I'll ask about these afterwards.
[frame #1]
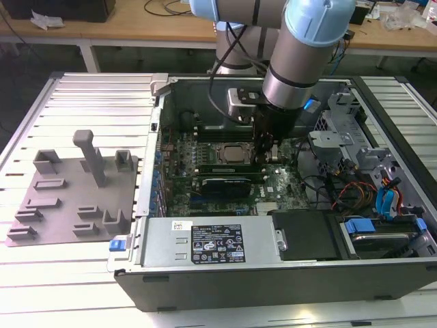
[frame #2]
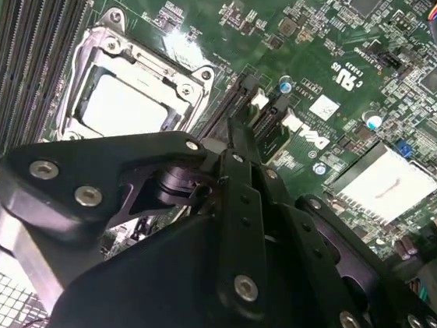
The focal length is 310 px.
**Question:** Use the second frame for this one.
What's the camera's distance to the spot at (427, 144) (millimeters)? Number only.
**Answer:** 184

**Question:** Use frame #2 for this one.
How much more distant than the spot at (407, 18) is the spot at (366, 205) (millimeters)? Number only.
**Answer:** 55

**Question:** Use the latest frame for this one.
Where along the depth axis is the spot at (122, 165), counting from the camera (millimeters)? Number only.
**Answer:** 90

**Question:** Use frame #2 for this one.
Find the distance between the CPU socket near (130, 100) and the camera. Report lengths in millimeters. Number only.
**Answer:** 177

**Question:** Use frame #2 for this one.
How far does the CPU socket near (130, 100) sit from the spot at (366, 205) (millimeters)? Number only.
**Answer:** 162

